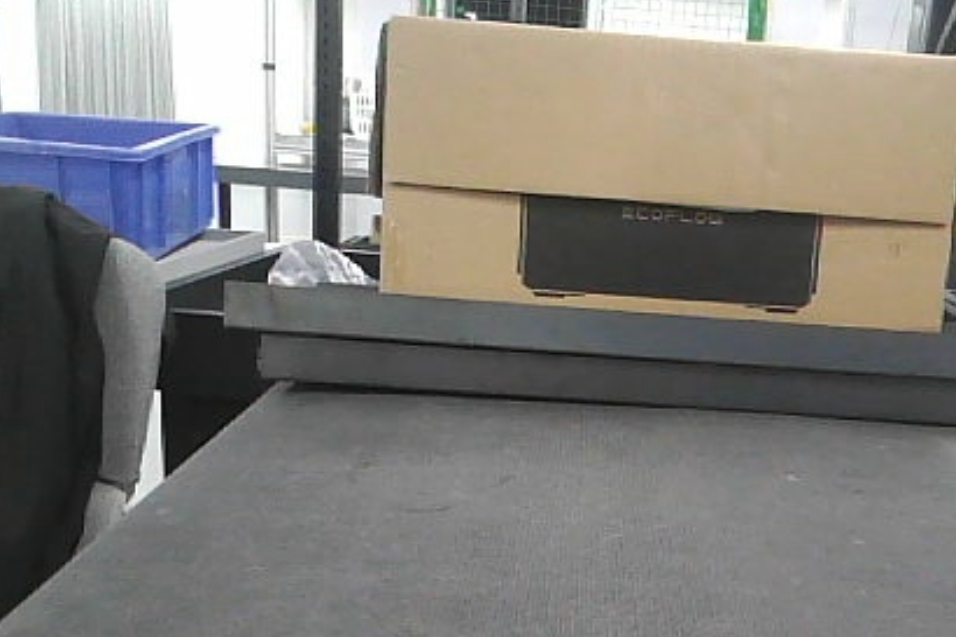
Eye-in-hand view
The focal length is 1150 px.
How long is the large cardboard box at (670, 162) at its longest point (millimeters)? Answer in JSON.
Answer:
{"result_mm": 473}
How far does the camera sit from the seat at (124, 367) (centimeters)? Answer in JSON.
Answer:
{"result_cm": 112.7}
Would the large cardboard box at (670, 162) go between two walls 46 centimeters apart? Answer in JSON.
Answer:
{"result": true}
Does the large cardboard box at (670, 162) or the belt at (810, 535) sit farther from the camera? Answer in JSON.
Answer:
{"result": "large cardboard box"}
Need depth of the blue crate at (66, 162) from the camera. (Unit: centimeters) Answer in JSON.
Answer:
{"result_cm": 152.4}
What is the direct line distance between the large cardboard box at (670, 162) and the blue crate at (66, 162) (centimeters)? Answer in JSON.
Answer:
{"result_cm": 97.6}
